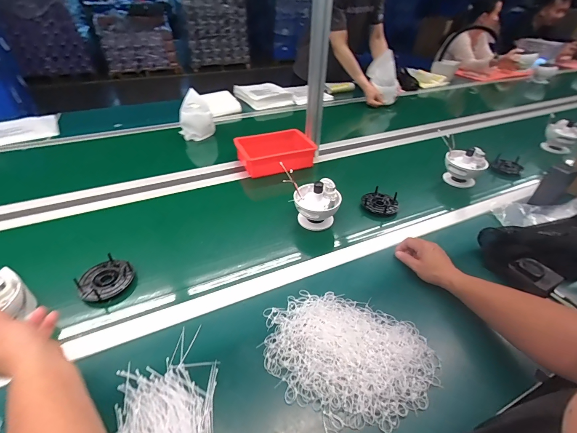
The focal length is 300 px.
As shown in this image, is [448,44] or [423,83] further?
[448,44]

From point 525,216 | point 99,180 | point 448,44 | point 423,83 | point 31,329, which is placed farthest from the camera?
point 448,44

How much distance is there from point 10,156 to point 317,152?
1127mm

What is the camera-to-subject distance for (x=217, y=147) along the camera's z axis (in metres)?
1.235

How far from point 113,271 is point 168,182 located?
1.182 feet

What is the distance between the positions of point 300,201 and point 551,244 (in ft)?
1.855

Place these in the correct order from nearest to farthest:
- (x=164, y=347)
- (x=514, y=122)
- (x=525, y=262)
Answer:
(x=164, y=347) → (x=525, y=262) → (x=514, y=122)

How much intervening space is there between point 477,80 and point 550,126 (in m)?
1.038

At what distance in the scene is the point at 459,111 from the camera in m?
2.247

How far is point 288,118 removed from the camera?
61.50 inches

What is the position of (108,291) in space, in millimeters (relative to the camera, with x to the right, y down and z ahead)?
(-358, 149, 589)

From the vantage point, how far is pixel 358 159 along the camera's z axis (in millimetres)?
1076

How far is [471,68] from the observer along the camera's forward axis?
2.075m

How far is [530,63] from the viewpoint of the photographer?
6.684 ft

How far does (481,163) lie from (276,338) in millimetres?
836

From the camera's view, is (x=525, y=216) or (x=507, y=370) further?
(x=525, y=216)

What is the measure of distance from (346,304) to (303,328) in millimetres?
106

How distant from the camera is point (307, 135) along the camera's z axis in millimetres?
1020

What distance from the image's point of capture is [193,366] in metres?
0.487

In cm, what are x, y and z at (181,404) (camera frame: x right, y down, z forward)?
(-15.9, 27.8, 44.1)

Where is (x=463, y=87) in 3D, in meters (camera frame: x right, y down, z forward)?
(1.166, -0.857, 1.979)

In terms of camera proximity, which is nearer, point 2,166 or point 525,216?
point 525,216

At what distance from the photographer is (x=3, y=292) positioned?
50.1 centimetres
